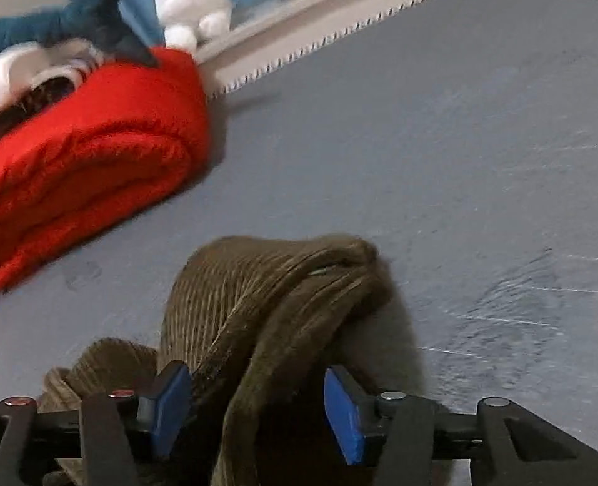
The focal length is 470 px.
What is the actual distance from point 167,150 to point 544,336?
2.156ft

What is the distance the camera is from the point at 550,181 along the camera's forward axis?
356mm

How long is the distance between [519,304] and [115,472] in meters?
0.276

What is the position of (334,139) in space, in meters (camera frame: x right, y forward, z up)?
(0.050, 0.640, 0.144)

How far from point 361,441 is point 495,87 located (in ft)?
1.852

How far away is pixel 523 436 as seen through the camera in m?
0.079

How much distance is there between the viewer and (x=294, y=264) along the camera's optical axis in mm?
209

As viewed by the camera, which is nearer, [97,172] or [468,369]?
[468,369]

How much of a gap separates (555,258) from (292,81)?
86.2cm

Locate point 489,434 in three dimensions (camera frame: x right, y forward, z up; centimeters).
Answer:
(3.7, 7.8, -3.5)

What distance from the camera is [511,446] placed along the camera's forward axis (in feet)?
0.238

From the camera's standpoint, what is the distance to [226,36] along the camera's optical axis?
116.4 cm

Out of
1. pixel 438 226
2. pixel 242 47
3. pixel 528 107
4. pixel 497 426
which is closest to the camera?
pixel 497 426

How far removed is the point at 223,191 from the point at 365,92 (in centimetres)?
28.6

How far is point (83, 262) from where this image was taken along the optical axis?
0.757 meters

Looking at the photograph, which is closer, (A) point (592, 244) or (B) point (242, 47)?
(A) point (592, 244)

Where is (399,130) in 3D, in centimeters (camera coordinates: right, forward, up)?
(12.8, 57.0, 14.2)

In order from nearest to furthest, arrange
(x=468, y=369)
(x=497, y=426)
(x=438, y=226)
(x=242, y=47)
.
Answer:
(x=497, y=426), (x=468, y=369), (x=438, y=226), (x=242, y=47)

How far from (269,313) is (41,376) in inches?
17.78

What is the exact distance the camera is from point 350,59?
3.171ft

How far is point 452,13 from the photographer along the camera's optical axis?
3.061 ft

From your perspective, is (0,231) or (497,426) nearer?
(497,426)

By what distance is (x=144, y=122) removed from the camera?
2.432 feet
